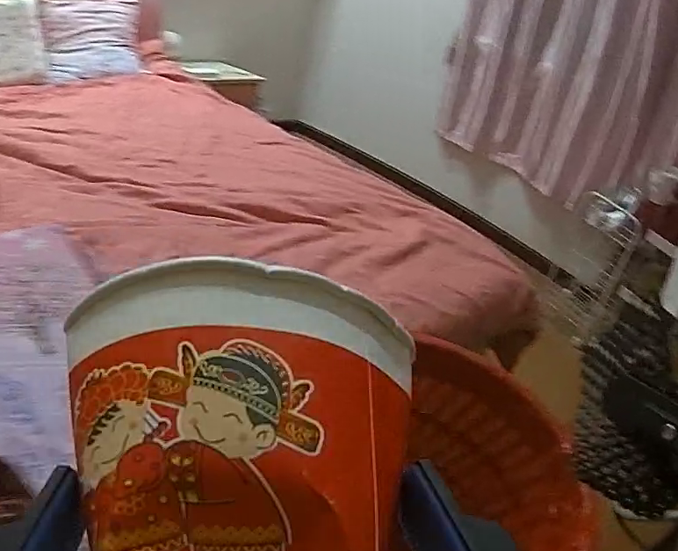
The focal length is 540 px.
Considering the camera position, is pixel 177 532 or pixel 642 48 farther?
pixel 642 48

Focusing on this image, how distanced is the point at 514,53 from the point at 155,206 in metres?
1.900

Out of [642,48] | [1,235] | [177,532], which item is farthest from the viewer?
[642,48]

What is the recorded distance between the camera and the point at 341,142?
124.06 inches

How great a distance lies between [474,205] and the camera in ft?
8.862

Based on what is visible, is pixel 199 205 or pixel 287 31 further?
pixel 287 31

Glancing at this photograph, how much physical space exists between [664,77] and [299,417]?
236.9cm

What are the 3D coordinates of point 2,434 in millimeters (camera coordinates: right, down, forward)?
(-196, 91, 262)

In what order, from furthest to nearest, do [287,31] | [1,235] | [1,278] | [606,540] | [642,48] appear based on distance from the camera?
[287,31]
[642,48]
[606,540]
[1,235]
[1,278]

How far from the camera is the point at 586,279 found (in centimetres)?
231.0

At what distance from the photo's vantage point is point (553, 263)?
2.453 metres

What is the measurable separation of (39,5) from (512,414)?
2.184 m

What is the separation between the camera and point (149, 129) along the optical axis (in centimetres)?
151.3

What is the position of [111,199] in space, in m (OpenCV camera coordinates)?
(-0.485, -0.173, 1.089)

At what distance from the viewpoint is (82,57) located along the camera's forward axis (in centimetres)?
184.3

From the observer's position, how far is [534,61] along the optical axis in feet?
7.310

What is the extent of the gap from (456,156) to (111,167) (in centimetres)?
189.2

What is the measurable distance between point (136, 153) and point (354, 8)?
2.013 metres

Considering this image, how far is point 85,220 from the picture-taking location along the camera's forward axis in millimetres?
991

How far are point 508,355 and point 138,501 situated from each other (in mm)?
1391

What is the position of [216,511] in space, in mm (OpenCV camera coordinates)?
(-19, 38, 80)

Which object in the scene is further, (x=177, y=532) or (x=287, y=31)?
(x=287, y=31)

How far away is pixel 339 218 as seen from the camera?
1.246 metres
